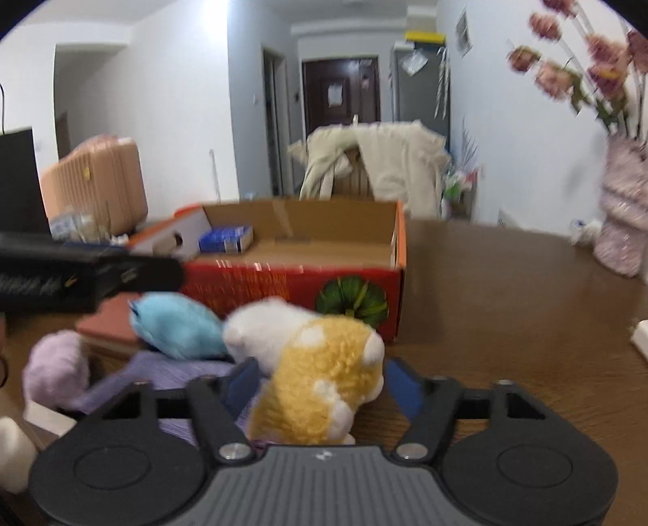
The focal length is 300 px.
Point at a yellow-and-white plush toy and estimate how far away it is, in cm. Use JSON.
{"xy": [329, 370], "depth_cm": 15.6}
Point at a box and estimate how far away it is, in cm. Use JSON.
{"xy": [334, 256], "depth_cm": 40.7}
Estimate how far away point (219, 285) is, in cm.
25.8
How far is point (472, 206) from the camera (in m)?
1.756
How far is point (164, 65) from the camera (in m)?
2.060
